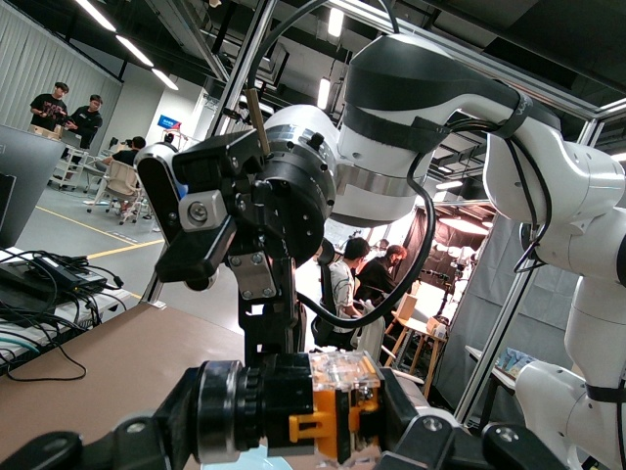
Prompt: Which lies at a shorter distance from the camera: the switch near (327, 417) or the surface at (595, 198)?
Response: switch near (327, 417)

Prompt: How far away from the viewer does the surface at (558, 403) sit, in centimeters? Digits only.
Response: 69.3

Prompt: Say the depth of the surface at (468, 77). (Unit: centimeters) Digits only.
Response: 34.1

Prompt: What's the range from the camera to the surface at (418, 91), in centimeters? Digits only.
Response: 32.9

